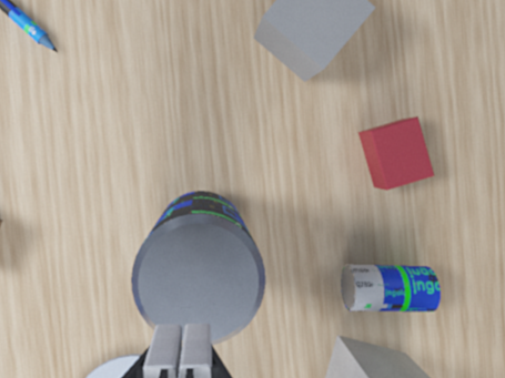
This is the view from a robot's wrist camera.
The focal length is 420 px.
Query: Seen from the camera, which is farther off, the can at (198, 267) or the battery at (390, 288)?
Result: The battery
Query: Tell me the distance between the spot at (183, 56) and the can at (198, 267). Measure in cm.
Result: About 17.7 centimeters
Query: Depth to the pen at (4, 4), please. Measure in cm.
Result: About 28.2 centimeters
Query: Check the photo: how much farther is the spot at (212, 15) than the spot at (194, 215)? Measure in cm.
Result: About 10.6 centimeters
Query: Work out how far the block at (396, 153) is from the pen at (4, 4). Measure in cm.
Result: About 30.2 centimeters
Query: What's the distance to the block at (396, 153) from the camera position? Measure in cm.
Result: About 30.9 centimeters
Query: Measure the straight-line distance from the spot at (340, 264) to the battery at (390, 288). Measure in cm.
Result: About 4.2 centimeters
